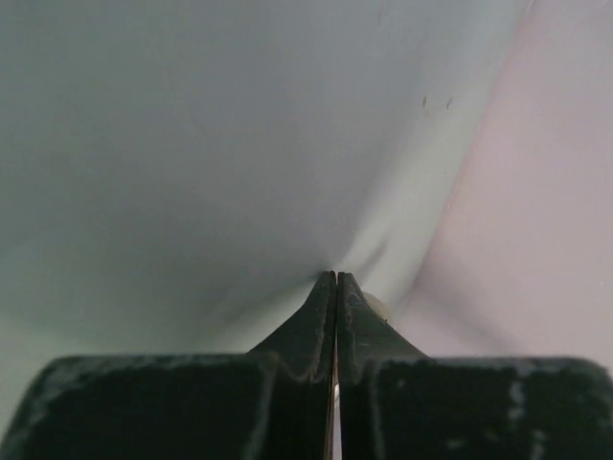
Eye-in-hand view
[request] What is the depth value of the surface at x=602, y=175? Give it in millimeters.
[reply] 157 mm
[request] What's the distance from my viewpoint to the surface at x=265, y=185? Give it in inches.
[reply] 3.6 in
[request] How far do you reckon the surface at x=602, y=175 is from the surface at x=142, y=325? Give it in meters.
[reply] 0.175 m
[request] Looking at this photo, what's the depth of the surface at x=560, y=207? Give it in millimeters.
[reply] 188 mm
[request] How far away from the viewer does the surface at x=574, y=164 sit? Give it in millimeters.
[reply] 165 mm
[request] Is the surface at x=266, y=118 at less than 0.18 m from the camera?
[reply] Yes
